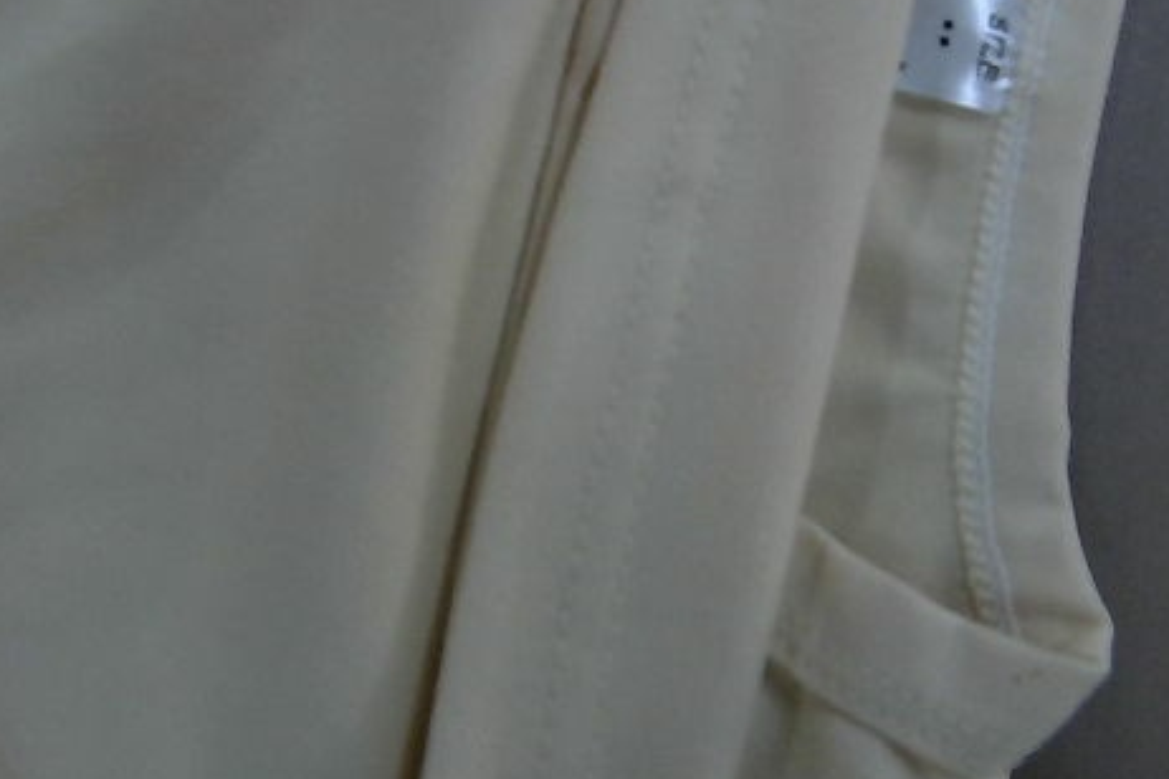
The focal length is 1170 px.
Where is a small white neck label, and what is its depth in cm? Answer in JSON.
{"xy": [965, 31], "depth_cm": 16.8}
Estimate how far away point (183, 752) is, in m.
0.137
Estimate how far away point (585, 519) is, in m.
0.143
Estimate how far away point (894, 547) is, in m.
0.153
